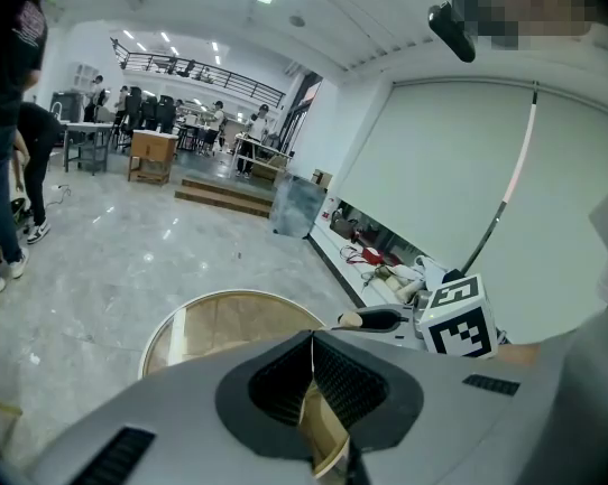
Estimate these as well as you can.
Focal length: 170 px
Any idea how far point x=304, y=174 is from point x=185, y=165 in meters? 2.22 m
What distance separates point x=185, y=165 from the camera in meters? 2.65 m
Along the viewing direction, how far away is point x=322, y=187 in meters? 2.17 m
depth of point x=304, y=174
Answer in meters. 2.91 m
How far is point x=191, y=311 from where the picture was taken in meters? 0.45 m
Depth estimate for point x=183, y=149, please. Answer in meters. 3.86 m
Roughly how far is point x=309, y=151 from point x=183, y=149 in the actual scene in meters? 3.69 m
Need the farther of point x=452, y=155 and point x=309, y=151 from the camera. point x=309, y=151
